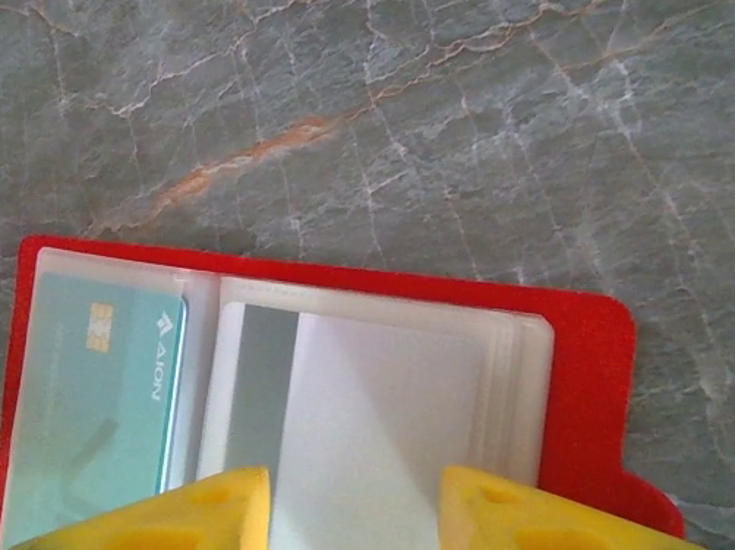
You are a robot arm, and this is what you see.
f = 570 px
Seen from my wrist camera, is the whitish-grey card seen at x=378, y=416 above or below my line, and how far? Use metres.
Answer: up 0.005
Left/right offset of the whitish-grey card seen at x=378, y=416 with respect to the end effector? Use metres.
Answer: right 0.004
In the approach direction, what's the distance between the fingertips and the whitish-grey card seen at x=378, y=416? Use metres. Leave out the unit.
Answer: 0.013
